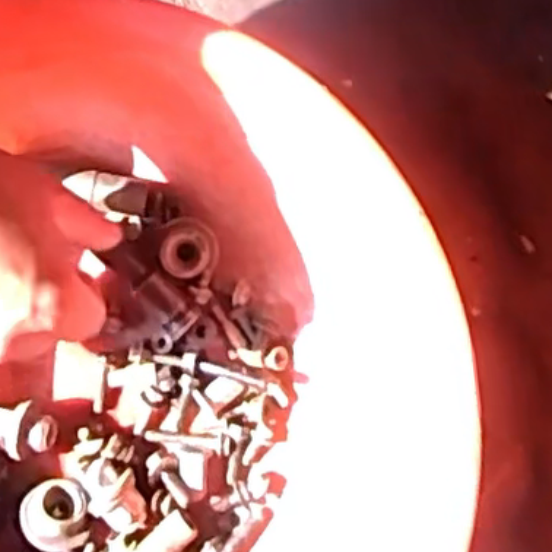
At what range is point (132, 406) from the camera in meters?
0.484

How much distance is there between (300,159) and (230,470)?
0.174 m

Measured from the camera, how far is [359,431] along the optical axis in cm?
44.9

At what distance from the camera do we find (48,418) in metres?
0.468

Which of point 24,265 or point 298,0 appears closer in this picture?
point 24,265

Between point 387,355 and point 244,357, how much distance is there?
0.086 metres

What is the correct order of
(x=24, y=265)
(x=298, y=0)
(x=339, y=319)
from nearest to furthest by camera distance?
(x=24, y=265) → (x=339, y=319) → (x=298, y=0)

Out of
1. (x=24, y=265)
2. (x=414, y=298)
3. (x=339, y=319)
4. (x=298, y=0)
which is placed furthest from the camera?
(x=298, y=0)

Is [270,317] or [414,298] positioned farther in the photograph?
[270,317]

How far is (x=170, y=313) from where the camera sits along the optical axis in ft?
1.549

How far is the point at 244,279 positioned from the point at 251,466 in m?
0.099

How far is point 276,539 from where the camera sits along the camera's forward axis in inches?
18.78

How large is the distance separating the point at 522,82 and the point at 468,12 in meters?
0.053

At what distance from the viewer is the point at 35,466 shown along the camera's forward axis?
0.476 meters

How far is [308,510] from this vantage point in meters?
0.466

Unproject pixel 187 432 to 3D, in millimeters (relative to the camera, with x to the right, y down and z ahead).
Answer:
(-48, 83, 486)

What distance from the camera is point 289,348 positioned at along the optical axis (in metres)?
0.489

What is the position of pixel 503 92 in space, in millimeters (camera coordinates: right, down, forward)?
(134, -110, 528)

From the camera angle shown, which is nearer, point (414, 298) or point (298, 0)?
point (414, 298)

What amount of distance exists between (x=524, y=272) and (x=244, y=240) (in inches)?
6.28

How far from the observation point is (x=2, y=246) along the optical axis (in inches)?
14.43

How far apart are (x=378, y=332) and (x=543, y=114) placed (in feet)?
0.615

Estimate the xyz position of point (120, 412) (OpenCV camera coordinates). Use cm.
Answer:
(-8.5, 7.3, 48.4)
